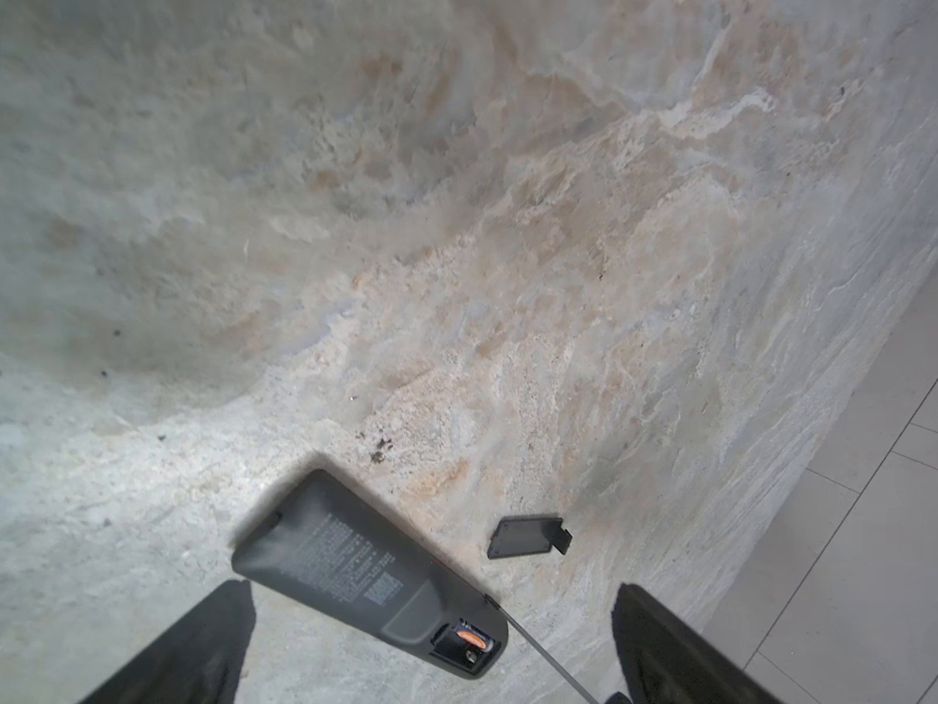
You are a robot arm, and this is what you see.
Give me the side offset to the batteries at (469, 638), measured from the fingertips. Compared with the fingertips, the batteries at (469, 638) sits off to the side by 2.1 cm right.
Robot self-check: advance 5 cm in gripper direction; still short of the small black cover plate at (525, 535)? yes
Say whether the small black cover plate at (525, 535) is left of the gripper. no
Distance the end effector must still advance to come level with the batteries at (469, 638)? The fingertips would come level with the batteries at (469, 638) after a forward move of 7.2 cm.
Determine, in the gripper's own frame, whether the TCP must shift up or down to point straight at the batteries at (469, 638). For pointing at the batteries at (469, 638), the required vertical shift in gripper coordinates is down.
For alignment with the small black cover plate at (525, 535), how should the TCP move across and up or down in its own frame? Aligning the claw with the small black cover plate at (525, 535) in the gripper's frame takes 5.6 cm right and 10.0 cm down.
